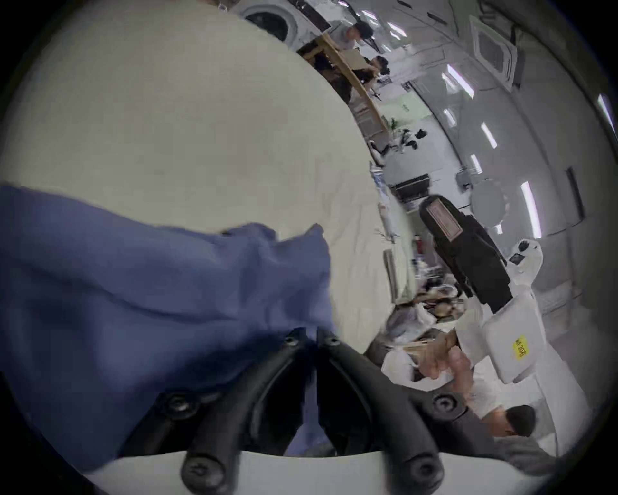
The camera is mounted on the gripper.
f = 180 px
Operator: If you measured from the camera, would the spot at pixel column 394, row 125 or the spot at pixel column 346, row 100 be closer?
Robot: the spot at pixel column 346, row 100
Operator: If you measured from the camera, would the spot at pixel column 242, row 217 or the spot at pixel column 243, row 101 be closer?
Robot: the spot at pixel column 242, row 217
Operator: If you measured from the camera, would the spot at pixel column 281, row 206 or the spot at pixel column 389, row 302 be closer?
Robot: the spot at pixel column 281, row 206
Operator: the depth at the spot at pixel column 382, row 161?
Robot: 3659 mm
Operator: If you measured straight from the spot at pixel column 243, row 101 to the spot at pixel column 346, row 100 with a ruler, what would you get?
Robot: 2443 mm
